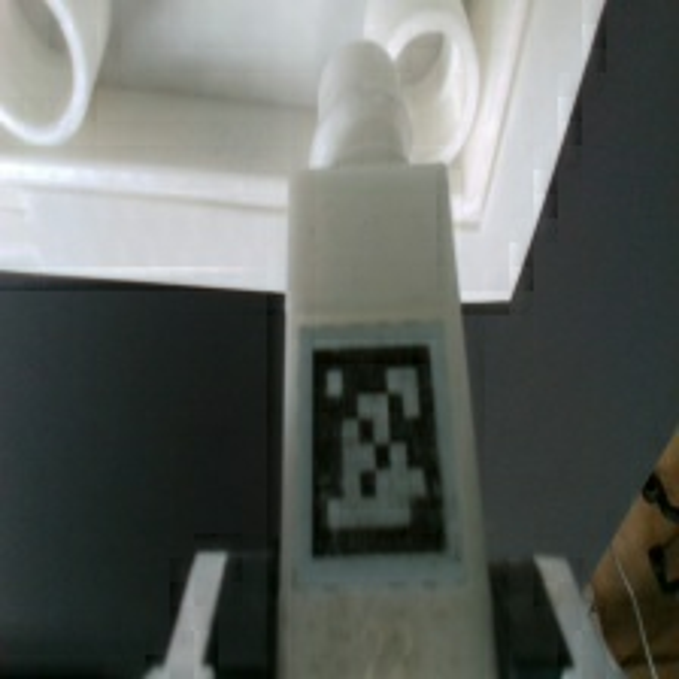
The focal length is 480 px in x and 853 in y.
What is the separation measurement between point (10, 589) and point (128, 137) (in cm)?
23.4

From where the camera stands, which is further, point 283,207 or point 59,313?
point 59,313

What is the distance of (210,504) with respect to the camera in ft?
0.918

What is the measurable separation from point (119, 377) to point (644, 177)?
242 millimetres

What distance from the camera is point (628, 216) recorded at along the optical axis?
0.699 ft

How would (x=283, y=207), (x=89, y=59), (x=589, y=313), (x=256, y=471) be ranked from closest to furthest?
(x=89, y=59) → (x=283, y=207) → (x=589, y=313) → (x=256, y=471)

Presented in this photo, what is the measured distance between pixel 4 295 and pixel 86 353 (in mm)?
34

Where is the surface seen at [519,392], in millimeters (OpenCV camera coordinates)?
(94, 18, 257)

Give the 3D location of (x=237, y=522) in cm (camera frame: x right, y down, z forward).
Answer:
(-6.4, 6.4, 29.0)

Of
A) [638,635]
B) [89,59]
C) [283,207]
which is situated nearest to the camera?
[89,59]

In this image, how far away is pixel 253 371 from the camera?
23.6cm

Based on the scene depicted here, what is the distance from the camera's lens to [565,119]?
0.155 m

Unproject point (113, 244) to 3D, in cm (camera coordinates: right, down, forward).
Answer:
(-7.8, -1.7, 16.2)

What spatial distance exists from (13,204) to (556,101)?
17.5 cm

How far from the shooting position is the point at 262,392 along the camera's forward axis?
24.3 cm

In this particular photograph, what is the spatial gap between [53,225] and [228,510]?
5.94 inches

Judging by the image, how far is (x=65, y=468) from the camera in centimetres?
25.6

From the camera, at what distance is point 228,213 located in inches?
6.38

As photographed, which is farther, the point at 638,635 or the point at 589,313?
the point at 638,635

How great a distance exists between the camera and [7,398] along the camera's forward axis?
23.1cm

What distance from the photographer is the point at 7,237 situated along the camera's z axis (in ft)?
0.523

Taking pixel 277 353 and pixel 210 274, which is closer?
pixel 210 274

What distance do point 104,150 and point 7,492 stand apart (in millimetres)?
168
